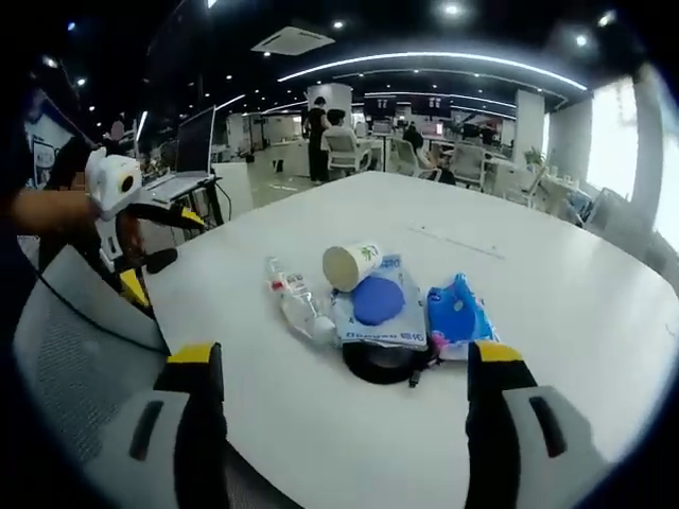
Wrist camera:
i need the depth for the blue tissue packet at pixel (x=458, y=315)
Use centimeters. approximately 27.1 centimeters
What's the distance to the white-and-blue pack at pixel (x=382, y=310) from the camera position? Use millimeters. approximately 292 millimeters
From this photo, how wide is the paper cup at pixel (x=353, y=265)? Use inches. approximately 2.4 inches
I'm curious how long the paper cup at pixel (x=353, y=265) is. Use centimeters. approximately 8.6 centimeters
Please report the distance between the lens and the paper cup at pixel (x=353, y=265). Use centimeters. approximately 31.3 centimeters
